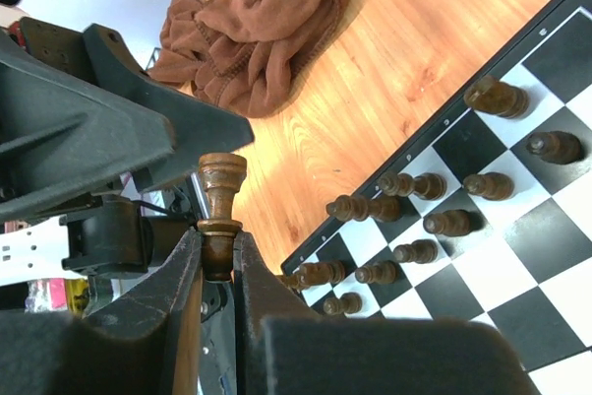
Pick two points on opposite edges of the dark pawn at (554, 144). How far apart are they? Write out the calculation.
True span ≈ 1.5 cm
Opposite edges: (554, 131), (554, 163)
Span in pixels = 163 − 131 = 32 px
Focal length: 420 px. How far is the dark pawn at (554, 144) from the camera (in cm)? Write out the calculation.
Depth = focal length × true span ÷ span in pixels = 420 × 1.5 ÷ 32 = 19.7 cm
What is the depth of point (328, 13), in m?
0.341
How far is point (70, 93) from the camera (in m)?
0.154
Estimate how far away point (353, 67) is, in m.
0.333
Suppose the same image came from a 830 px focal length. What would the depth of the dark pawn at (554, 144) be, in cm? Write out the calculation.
Depth = focal length × true span ÷ span in pixels = 830 × 1.5 ÷ 32 = 38.9 cm
